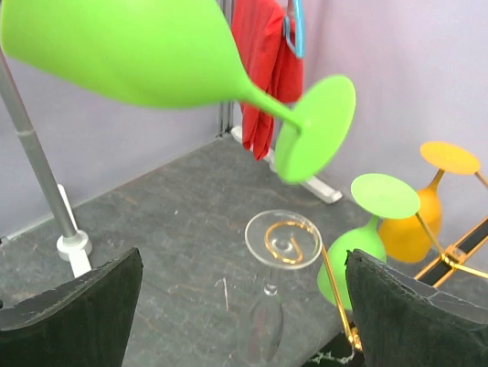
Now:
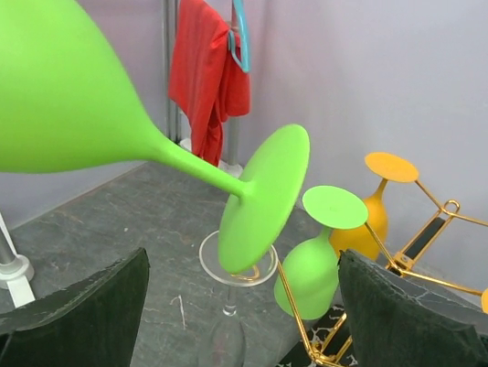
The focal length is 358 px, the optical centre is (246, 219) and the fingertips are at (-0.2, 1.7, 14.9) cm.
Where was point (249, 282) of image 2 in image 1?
[293, 265]
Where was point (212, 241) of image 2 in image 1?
[258, 222]
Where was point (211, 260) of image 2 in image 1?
[256, 240]
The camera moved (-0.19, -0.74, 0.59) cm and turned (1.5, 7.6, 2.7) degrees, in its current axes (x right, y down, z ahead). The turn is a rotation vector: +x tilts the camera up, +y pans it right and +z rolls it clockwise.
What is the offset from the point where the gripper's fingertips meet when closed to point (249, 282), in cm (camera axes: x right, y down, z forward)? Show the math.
Match in image 1: (293, 265)
Lens distortion: small
With the camera's turn undone = (293, 265) rotated by (-1.5, -7.6, -2.7) degrees = (248, 273)
Disparity in y = 273 - 282 = -9 px, too small to triangulate
Depth by eye ≈ 29.6 cm
Right of the camera = (x - centre x) × depth / focal length = (249 - 246) × 29.6 / 358 = 0.2 cm
Down from the camera = (y - centre y) × depth / focal length = (282 - 219) × 29.6 / 358 = 5.2 cm
Offset = (right, down, depth) - fingertips = (0.2, 5.2, 29.6) - (-0.2, 1.7, 14.9) = (0.4, 3.5, 14.7) cm
Is that point where the fingertips would close? no
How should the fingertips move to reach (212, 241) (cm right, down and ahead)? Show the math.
Match in image 1: (258, 222)
Lens distortion: small
With the camera's turn undone = (258, 222) rotated by (-1.5, -7.6, -2.7) degrees = (211, 232)
Disparity in y = 232 - 241 = -9 px, too small to triangulate
Depth by eye ≈ 32.5 cm
Right of the camera = (x - centre x) × depth / focal length = (212 - 246) × 32.5 / 358 = -3.1 cm
Down from the camera = (y - centre y) × depth / focal length = (241 - 219) × 32.5 / 358 = 2.0 cm
Offset = (right, down, depth) - fingertips = (-3.1, 2.0, 32.5) - (-0.2, 1.7, 14.9) = (-2.9, 0.3, 17.6) cm
Is that point where the fingertips would close? no
